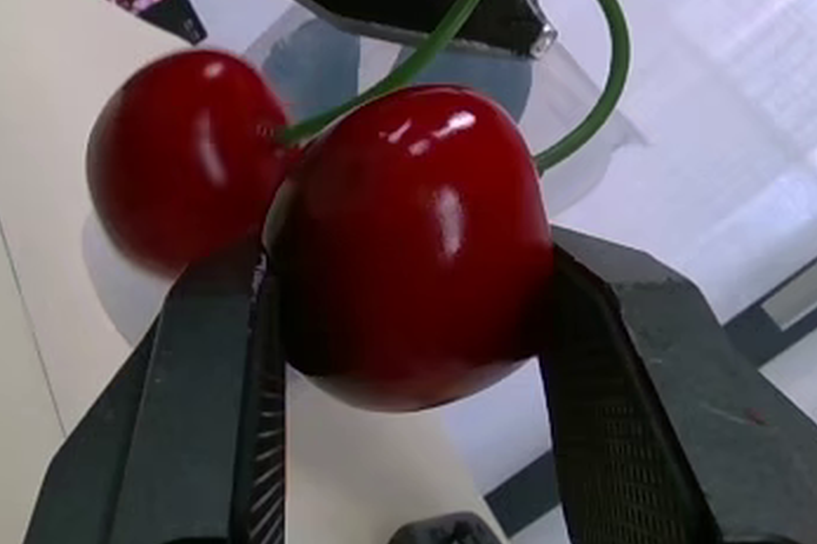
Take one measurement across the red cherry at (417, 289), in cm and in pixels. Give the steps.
Real size ≈ 3.1 cm
Endpoints: (387, 97), (435, 404)
Apparent size = √((435 − 387)² + (404 − 97)²) = 311 px
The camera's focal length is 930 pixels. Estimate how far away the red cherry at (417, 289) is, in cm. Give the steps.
Depth = focal length × real size / apparent size = 930 × 3.1 / 311 = 9.3 cm
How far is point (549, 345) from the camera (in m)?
0.093
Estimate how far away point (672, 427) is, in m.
0.063
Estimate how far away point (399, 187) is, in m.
0.088
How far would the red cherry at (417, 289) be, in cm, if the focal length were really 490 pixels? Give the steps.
Depth = focal length × real size / apparent size = 490 × 3.1 / 311 = 4.9 cm
